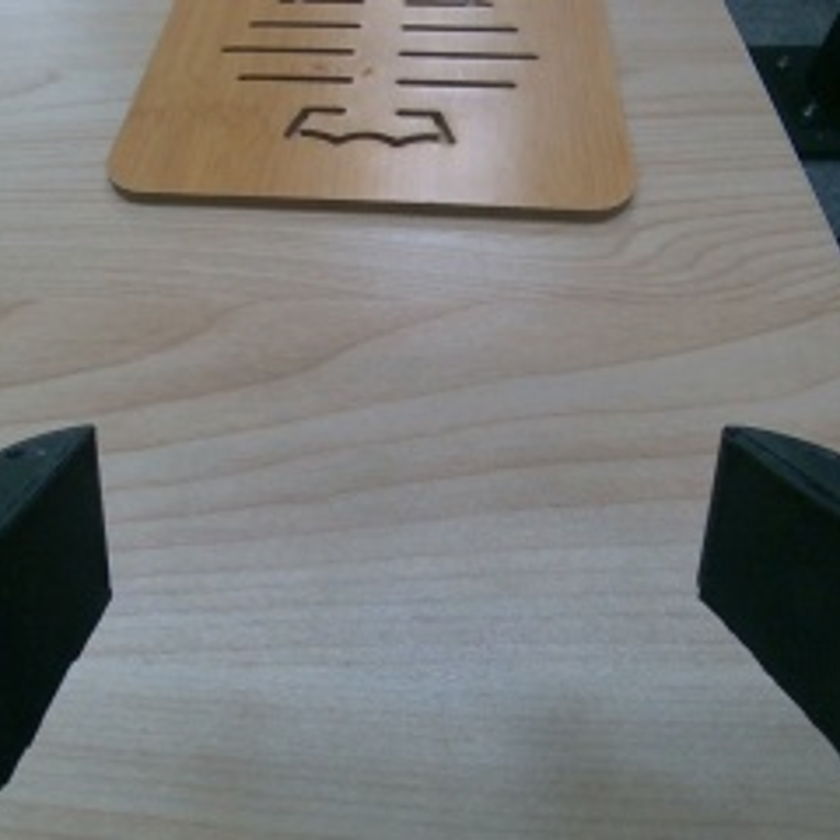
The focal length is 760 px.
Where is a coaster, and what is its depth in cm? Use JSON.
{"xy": [421, 103], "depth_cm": 21.7}
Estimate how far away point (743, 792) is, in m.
0.120
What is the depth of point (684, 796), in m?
0.120
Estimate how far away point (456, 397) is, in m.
0.164
